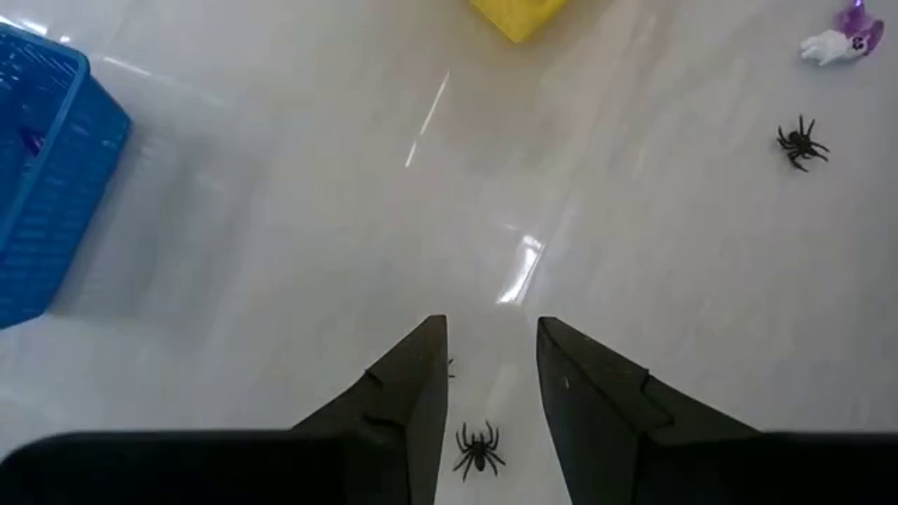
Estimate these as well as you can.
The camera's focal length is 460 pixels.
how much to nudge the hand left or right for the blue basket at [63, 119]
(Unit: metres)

0.193 left

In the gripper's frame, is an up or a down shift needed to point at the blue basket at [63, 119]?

up

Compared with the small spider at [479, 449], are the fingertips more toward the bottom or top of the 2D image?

top

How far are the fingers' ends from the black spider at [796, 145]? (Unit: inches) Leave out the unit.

11.2

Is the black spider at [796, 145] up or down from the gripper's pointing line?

up

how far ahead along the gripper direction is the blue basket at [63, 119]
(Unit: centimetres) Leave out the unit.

12.3

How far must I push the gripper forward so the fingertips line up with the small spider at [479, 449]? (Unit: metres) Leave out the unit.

0.110

